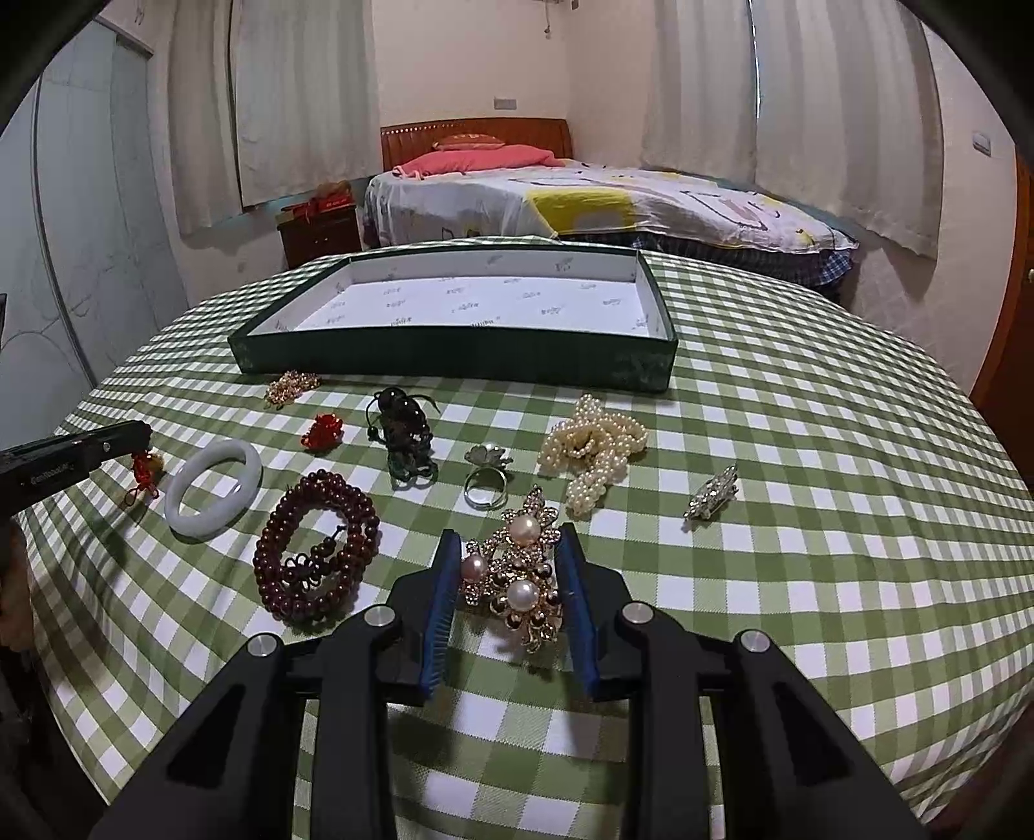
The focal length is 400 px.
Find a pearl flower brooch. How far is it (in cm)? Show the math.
Location: (594, 444)
Endpoints: (556, 425), (618, 480)
Apparent size = sqrt((618 - 556)^2 + (480 - 425)^2) = 83 px
Physical size: about 3.7 cm
Distance from the camera = focal length * physical size / apparent size = 400 * 3.7 / 83 = 17.8 cm
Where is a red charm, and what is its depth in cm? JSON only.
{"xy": [324, 435], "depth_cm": 19.7}
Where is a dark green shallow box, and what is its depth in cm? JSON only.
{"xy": [550, 313], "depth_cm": 30.9}
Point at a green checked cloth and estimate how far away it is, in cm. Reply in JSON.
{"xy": [799, 392], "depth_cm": 22.1}
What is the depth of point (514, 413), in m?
0.215
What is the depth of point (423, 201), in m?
1.044
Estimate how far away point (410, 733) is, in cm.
9.4
